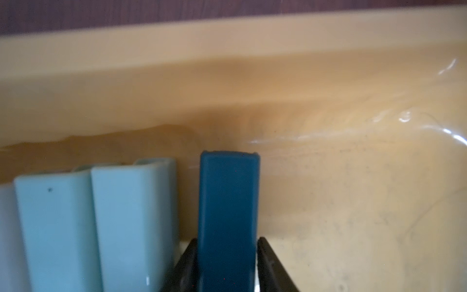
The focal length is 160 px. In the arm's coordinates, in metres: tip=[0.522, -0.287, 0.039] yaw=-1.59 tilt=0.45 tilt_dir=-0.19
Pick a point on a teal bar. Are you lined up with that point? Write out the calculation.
Teal bar: pixel (228, 197)
Going straight down, the gripper lands at: (231, 239)
Gap right in the image: about -0.003 m
Gap up in the image: about 0.029 m
Image right, in the arm's axes = (cos(yaw), sin(yaw)) = (cos(-1.59), sin(-1.59)) = (-0.019, -1.000)
Image up, in the arm's axes = (-sin(yaw), cos(yaw)) = (1.000, -0.019)
Move = gap right * image right + gap up * image up = -0.003 * (-0.019, -1.000) + 0.029 * (1.000, -0.019) = (0.029, 0.002) m
New position = tip + move = (0.522, -0.287) + (0.029, 0.002) = (0.551, -0.285) m
Distance to move = sqrt(0.029^2 + 0.002^2) = 0.029 m
Lined up (within 0.02 m)? 0.029 >= 0.02, so no
